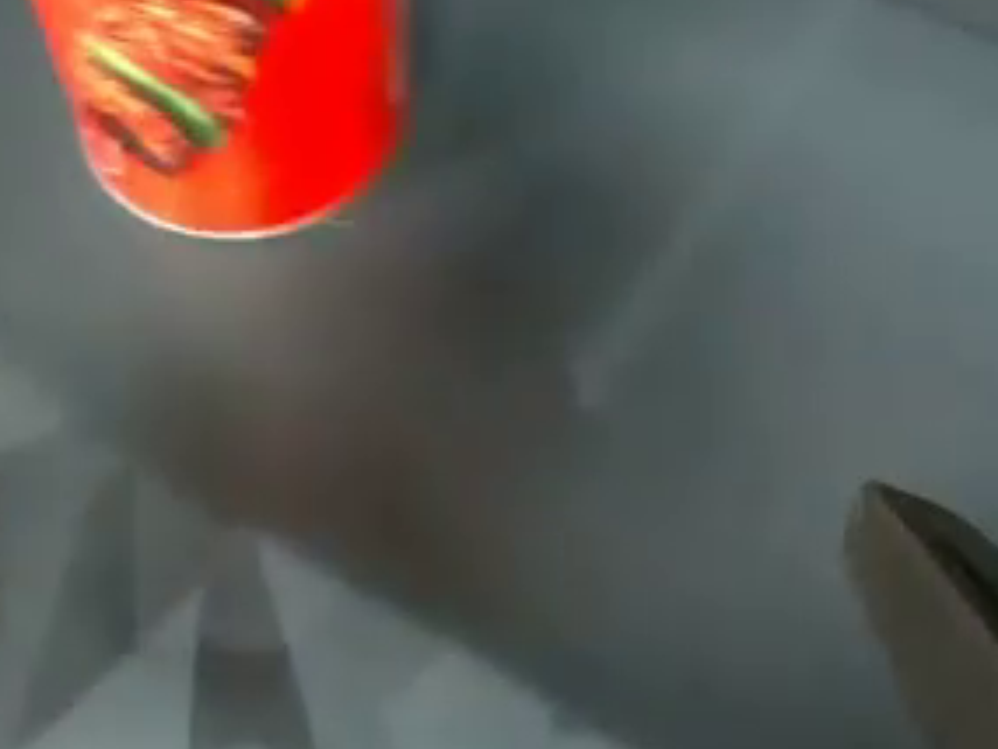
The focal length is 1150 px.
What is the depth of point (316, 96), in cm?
21.8
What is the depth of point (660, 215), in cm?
25.8
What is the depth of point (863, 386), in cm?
23.8
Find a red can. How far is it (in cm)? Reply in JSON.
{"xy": [218, 19], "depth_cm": 19.4}
